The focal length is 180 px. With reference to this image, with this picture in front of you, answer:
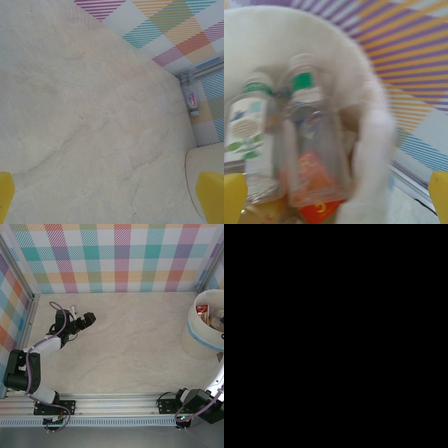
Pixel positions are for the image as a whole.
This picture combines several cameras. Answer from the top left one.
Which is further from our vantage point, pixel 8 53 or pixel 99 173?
pixel 99 173

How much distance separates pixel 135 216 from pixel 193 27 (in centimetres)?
51.5

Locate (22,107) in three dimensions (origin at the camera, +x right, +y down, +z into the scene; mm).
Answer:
(-113, -6, 225)

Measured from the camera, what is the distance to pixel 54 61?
289 mm

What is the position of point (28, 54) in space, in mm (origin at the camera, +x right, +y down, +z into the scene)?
(-119, -82, 256)

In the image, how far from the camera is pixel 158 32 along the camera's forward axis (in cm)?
53.0

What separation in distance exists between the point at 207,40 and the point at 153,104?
0.951 ft

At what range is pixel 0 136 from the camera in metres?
0.196

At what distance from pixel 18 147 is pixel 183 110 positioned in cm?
66.0

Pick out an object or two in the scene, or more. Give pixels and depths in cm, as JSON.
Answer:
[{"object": "checked wall", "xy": [218, 107], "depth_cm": 74.2}]

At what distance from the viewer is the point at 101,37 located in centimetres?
42.1

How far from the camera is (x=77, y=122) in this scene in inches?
11.41

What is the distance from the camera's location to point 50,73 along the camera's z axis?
0.906ft

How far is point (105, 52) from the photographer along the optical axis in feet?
1.359

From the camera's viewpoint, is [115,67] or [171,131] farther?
[171,131]

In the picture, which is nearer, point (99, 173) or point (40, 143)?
point (40, 143)

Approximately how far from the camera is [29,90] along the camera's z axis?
24.0 cm

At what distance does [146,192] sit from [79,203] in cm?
17.7
